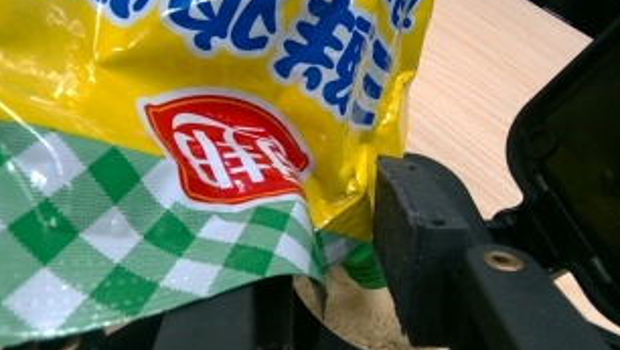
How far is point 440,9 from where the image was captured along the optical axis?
16.92 inches

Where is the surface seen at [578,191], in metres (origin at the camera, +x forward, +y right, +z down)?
(0.126, 0.076, 0.005)

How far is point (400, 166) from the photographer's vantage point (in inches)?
3.79

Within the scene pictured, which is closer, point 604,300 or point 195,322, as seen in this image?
point 195,322

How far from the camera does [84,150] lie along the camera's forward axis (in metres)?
0.061

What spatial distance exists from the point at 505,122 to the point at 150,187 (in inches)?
12.33

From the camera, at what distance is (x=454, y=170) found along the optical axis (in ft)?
0.909

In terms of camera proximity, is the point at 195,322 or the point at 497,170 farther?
the point at 497,170

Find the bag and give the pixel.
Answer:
(120, 104)

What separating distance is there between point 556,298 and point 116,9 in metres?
0.079

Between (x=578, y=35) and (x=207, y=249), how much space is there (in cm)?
53.5

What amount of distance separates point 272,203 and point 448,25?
15.37 inches

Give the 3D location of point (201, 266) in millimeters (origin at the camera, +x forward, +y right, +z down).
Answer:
(65, -16, 13)

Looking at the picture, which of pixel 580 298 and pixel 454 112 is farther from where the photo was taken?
pixel 454 112

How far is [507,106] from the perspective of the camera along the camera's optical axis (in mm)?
344

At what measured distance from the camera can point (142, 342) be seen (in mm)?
61

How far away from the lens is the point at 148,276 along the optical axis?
62 millimetres

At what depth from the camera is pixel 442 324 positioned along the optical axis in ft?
0.264
